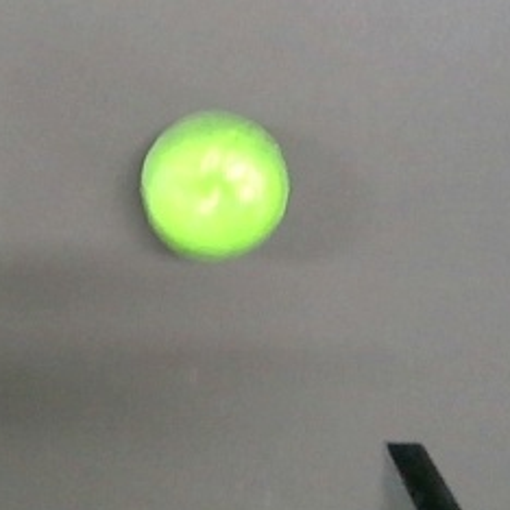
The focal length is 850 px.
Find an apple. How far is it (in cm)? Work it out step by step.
Position in the image: (216, 186)
Edges: (140, 186), (288, 186)
Size in the image = 288 − 140 = 148 px
Actual size ≈ 7.2 cm
Depth = focal length × actual size ÷ size in the image = 850 × 7.2 ÷ 148 = 41.4 cm
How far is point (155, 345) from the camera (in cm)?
47.3
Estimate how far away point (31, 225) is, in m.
0.469
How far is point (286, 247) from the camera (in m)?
0.462
